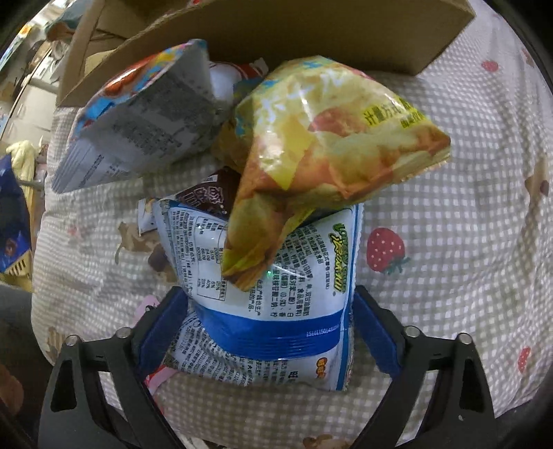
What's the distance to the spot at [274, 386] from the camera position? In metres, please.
0.101 metres
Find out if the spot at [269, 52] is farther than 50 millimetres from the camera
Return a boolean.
True
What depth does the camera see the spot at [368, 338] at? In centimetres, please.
7.9 centimetres
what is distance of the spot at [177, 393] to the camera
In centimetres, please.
11.3 centimetres
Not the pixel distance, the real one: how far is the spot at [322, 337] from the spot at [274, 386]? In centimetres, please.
5.4 centimetres
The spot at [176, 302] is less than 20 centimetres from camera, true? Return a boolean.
True
